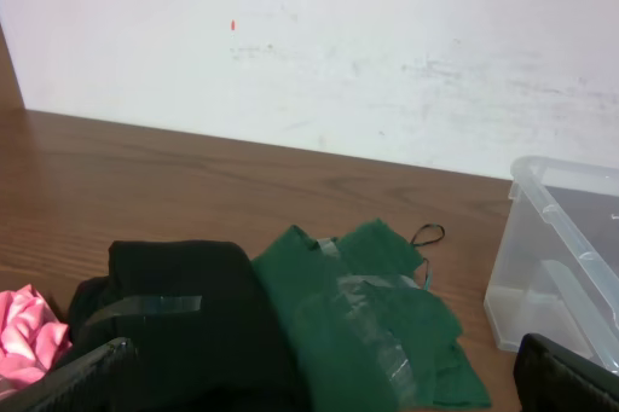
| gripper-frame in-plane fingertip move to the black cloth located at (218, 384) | left: 51 millimeters, down: 91 millimeters |
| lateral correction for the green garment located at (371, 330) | right |
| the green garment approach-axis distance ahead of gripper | 125 millimeters |
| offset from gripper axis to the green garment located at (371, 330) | right: 34 millimeters, down: 104 millimeters |
